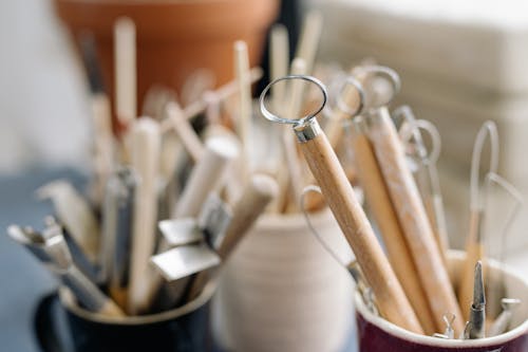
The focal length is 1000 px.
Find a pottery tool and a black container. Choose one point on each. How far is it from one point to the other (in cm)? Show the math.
Pottery tool: at (409, 204), depth ≈ 54.6 cm
Black container: at (121, 331), depth ≈ 60.1 cm
Offset in the image plane ≈ 18.2 cm
Depth offset = 60.1 − 54.6 = 5.5 cm
Straight-line distance = √(offset in the image plane² + depth offset²) = √(18.2² + 5.5²) = 19.0 cm
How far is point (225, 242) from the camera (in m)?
0.589
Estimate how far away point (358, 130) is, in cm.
54.6
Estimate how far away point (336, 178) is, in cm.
49.1
